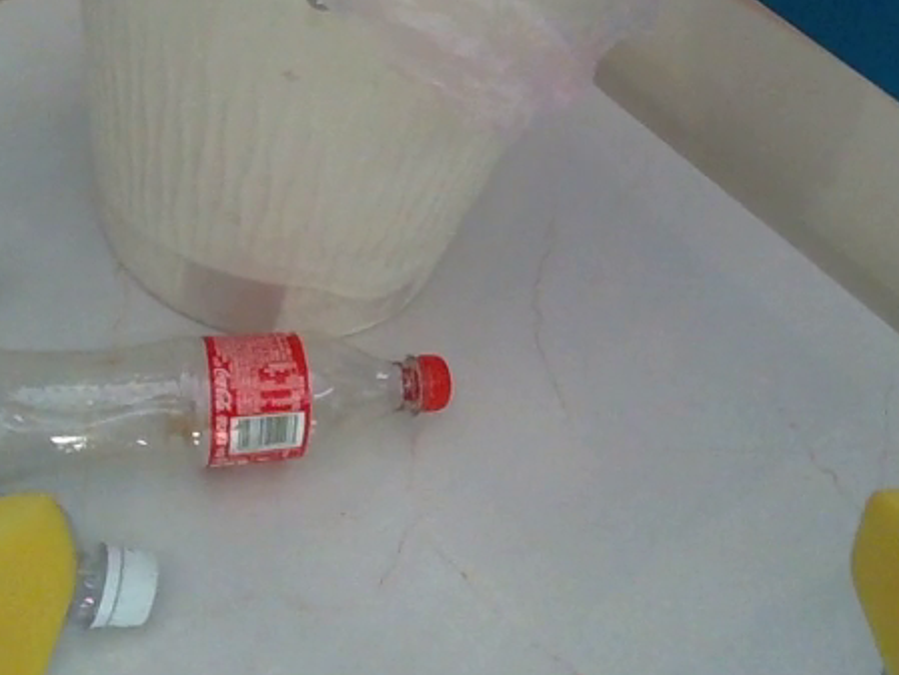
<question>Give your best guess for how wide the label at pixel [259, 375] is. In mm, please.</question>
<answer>around 45 millimetres</answer>
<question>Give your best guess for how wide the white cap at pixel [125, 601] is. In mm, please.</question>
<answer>around 20 millimetres</answer>
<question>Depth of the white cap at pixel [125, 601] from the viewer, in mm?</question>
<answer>around 312 millimetres</answer>
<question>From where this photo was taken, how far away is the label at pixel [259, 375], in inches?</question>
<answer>around 14.2 inches</answer>
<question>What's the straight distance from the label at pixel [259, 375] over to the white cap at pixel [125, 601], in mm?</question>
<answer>around 105 millimetres</answer>
